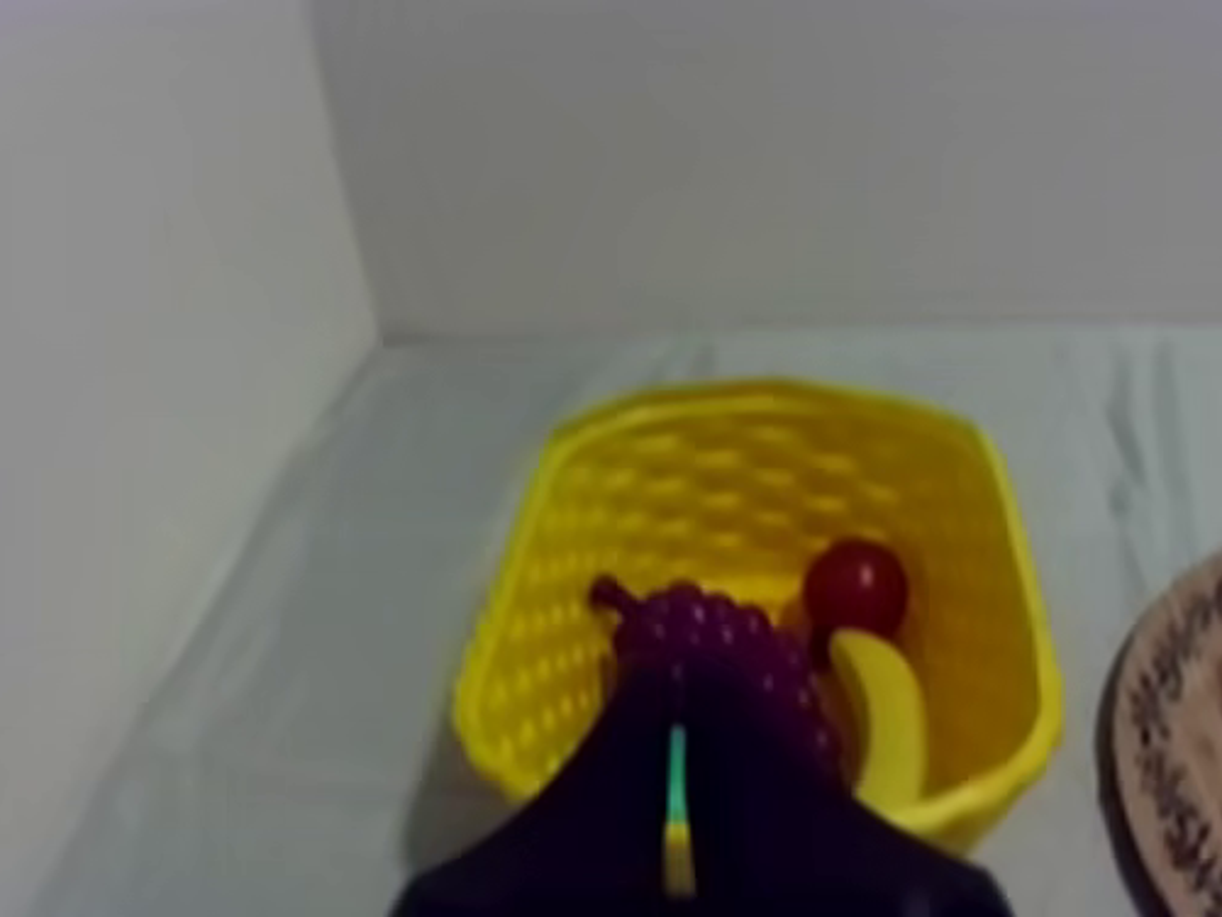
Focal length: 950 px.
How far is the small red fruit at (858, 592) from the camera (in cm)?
44.3
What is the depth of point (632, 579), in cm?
47.1
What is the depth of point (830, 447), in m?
0.447
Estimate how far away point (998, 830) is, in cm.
34.6
